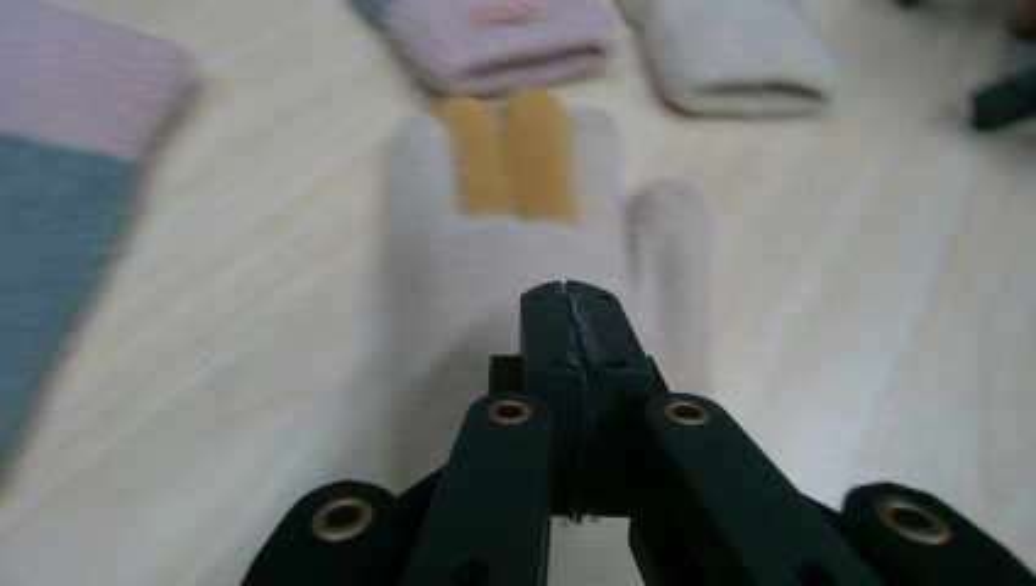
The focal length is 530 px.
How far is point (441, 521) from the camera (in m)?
0.053
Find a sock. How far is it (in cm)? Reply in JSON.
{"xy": [480, 47], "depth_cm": 19.8}
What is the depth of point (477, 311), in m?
0.152
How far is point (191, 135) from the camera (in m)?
0.177
